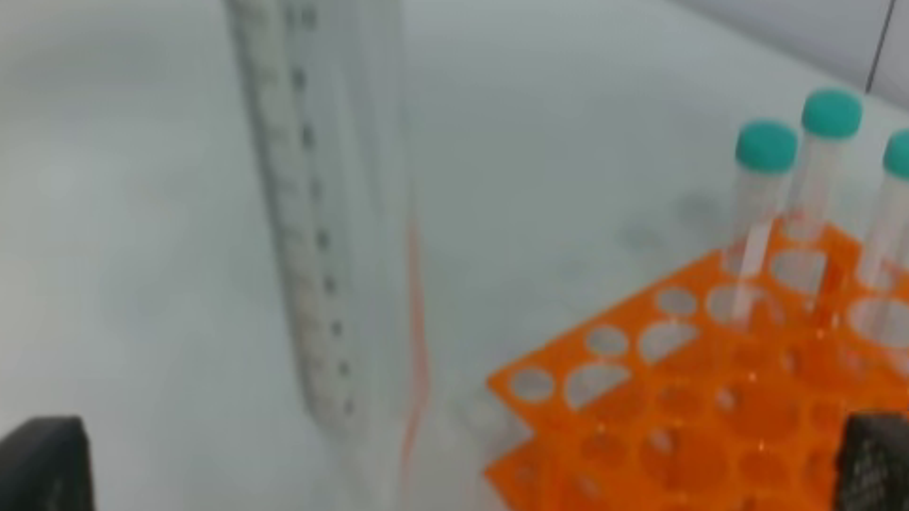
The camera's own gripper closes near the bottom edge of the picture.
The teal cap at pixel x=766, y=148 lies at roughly 41.2cm from the camera.
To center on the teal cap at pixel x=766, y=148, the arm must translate right.
